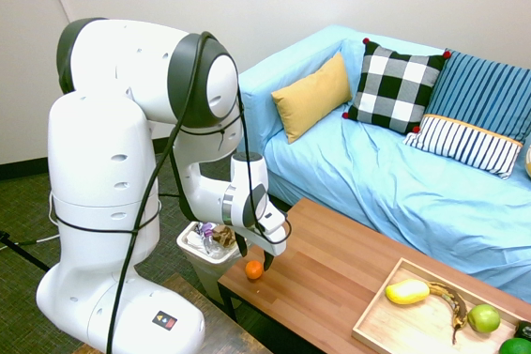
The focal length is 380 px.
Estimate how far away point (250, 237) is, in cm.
100.5
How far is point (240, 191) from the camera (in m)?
0.809
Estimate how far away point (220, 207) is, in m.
0.805
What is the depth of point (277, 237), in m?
0.939
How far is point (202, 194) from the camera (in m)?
0.810
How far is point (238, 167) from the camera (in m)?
0.834
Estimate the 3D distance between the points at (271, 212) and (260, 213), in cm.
10.5
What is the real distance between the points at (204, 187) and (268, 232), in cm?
19.2
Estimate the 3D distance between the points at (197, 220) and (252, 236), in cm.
19.5
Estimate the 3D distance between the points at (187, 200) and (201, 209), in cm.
3.5
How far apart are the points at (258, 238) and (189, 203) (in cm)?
23.6
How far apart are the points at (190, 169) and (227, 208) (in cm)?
13.2
